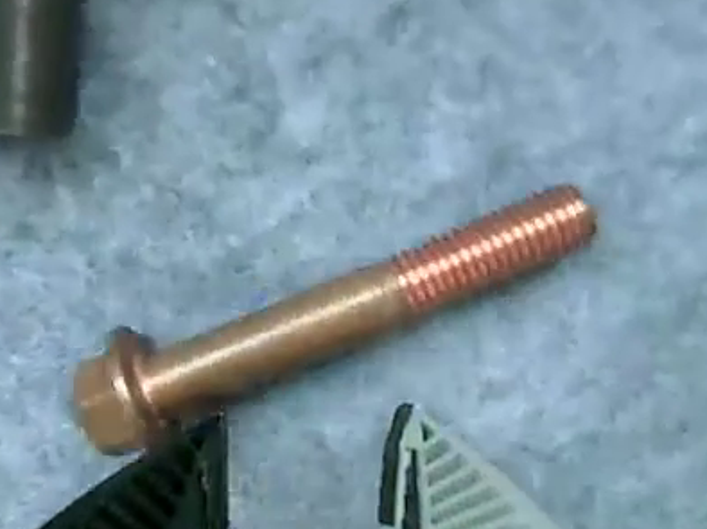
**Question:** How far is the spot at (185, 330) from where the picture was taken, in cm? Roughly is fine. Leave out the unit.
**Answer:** 12

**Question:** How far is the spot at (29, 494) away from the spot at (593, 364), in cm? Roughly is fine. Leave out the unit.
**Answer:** 9

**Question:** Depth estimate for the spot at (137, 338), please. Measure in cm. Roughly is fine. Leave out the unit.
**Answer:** 12

